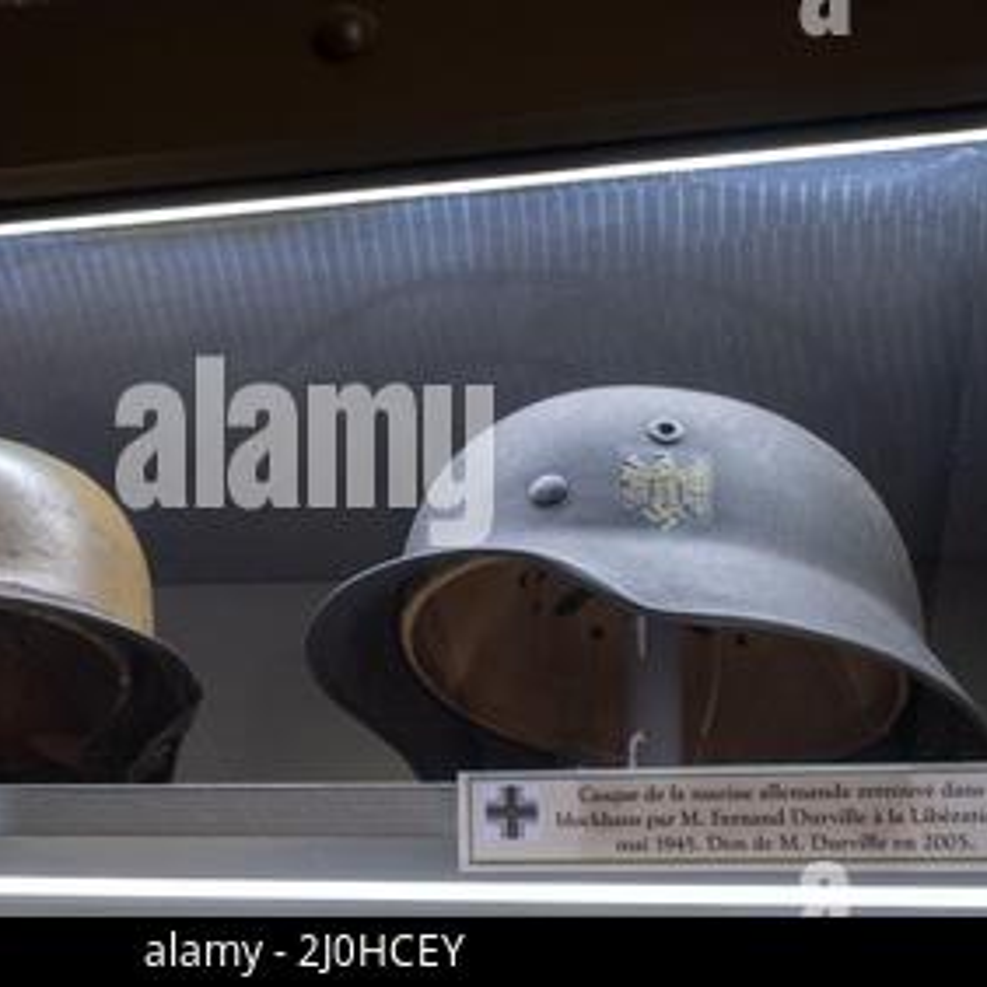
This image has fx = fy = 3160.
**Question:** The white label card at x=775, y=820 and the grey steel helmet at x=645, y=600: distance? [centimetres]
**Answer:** That's roughly 21.5 centimetres.

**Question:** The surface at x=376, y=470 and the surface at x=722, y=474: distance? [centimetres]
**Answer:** That's roughly 15.5 centimetres.

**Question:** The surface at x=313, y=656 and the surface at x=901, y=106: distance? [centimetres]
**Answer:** That's roughly 38.3 centimetres.

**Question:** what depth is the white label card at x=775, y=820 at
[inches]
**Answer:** Roughly 43.6 inches.

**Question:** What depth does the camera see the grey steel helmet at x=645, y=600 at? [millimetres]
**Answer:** The camera is 1309 millimetres from the grey steel helmet at x=645, y=600.

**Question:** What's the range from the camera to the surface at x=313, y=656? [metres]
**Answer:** Its depth is about 1.435 metres.

